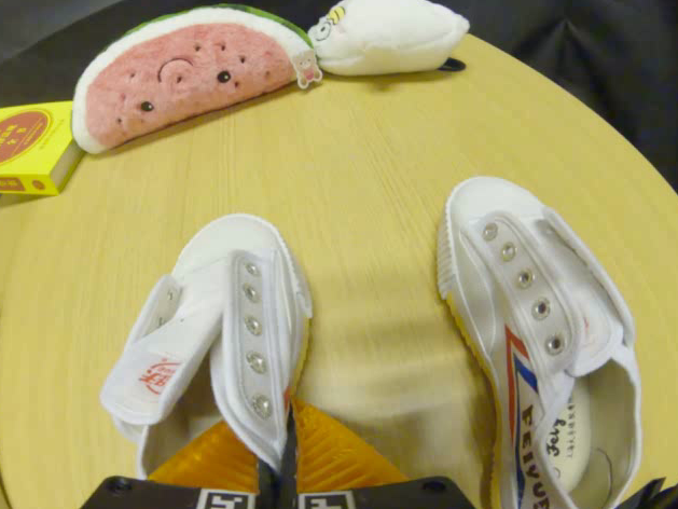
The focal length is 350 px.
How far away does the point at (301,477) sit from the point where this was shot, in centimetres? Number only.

8.4

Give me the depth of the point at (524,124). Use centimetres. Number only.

30.6

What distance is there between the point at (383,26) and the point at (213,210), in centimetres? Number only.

27.6

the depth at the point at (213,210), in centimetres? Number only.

26.0

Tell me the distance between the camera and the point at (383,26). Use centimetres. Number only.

28.1

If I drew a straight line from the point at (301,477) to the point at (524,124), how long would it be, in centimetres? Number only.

38.4

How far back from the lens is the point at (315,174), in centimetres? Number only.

27.5

